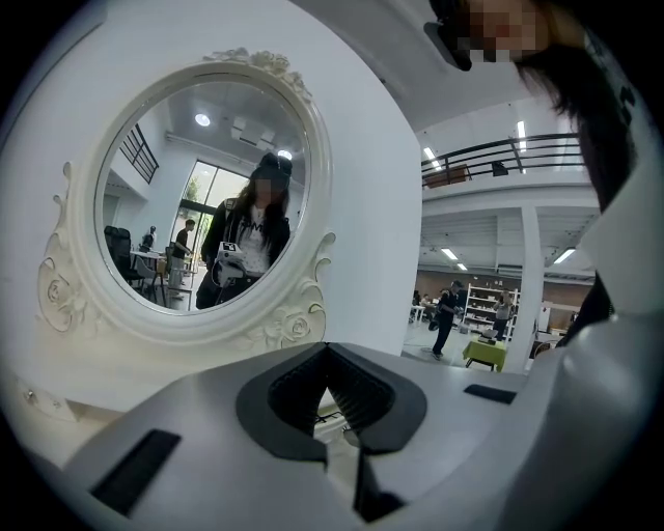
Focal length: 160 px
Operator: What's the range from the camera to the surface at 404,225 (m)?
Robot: The surface at 404,225 sits about 0.643 m away.
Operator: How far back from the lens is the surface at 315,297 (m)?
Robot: Around 0.353 m.
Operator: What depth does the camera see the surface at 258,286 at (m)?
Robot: Close to 0.281 m.
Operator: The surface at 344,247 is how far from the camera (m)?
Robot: 0.425 m.
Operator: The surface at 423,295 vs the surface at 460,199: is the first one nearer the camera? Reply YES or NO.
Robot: NO
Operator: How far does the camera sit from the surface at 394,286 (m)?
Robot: 0.616 m or so.
